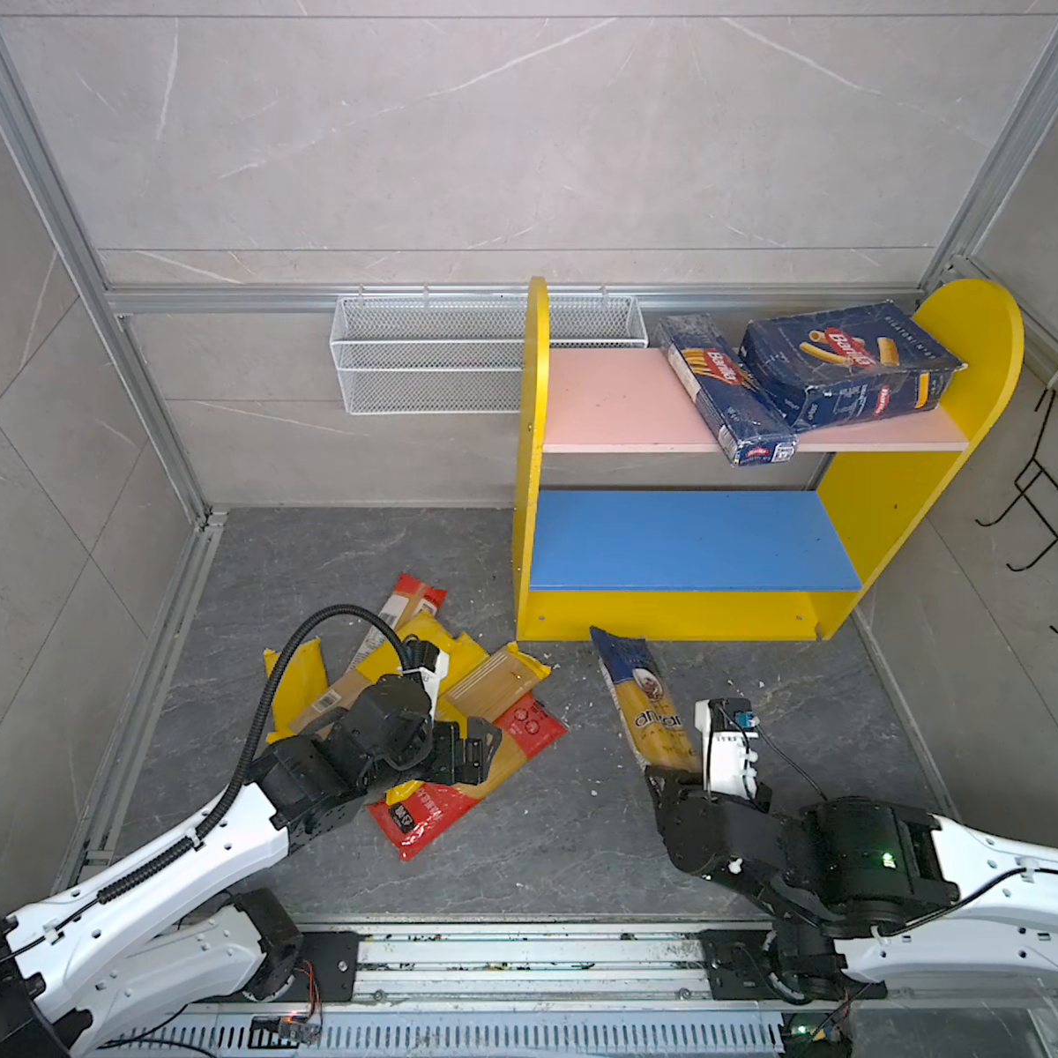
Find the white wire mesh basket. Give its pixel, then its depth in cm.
(435, 363), 89.8 cm
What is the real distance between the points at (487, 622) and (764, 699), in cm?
44.4
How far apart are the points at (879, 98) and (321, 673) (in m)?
1.045
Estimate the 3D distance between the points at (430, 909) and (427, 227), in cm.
88.2
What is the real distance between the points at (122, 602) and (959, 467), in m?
1.176
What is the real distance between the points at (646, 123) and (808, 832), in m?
0.791
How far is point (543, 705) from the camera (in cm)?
95.9
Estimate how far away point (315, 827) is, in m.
0.525
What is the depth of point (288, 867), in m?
0.829
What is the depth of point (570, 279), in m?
0.928
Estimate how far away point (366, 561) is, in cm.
115.5
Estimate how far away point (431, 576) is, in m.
1.131
